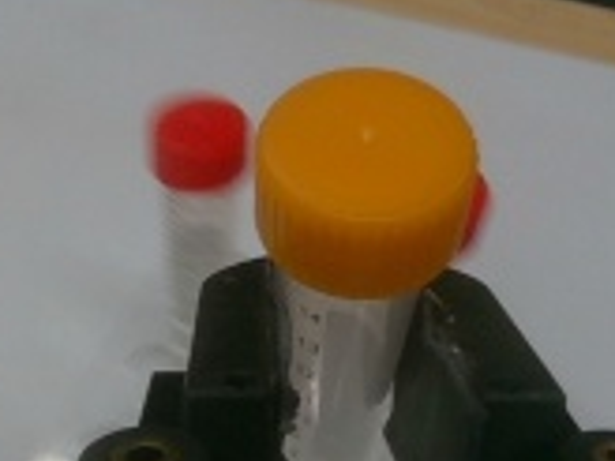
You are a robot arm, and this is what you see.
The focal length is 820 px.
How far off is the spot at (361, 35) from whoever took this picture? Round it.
approx. 0.43 m
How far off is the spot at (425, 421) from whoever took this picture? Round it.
approx. 0.09 m
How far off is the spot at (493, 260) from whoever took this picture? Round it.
approx. 0.32 m
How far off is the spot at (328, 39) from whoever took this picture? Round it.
approx. 0.42 m
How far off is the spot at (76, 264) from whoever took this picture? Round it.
approx. 0.30 m
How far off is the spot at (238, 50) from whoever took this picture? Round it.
approx. 0.41 m
